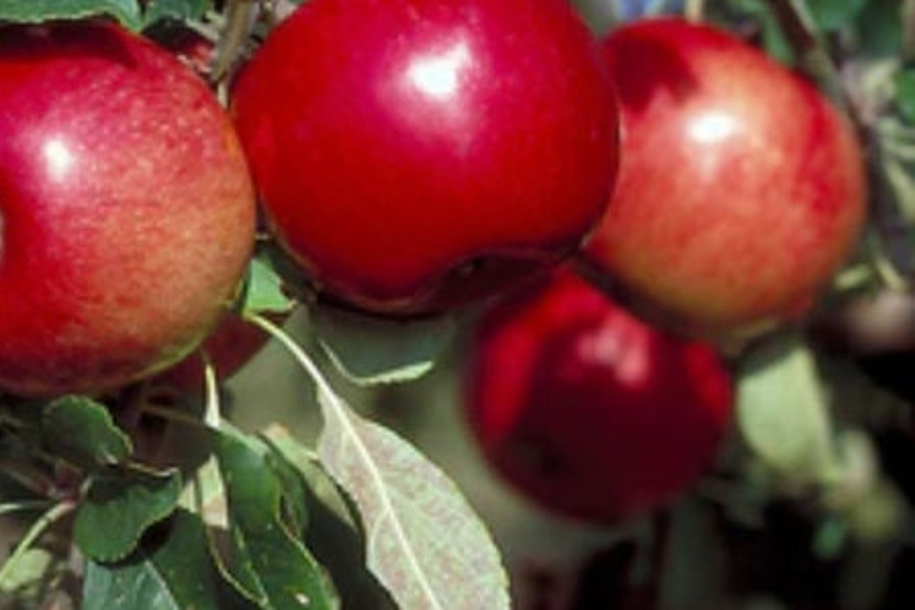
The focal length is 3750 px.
What distance separates the apple at (56,209) from the camera in inches?
Answer:
26
Give me the direct distance from the green leaf at (787,413) to the apple at (56,209). I need it in inches.
Answer:
14
Checking: how far is point (193,192) from the leaf stem at (291,349) in inches?
Answer:
2
Compare the depth of the leaf stem at (291,349) and the green leaf at (787,413); which is closer to the camera?
Answer:
leaf stem
distance from camera to point (721,398) in inches?
Answer:
40
From the camera, how far is point (256,486) in inches?
Answer:
27
Give me the depth of point (495,213). I need it in inches.
Answer:
26
Tell me how far into the scene point (193,192) sits, measured from the camera. I need it in inches.
Answer:
26
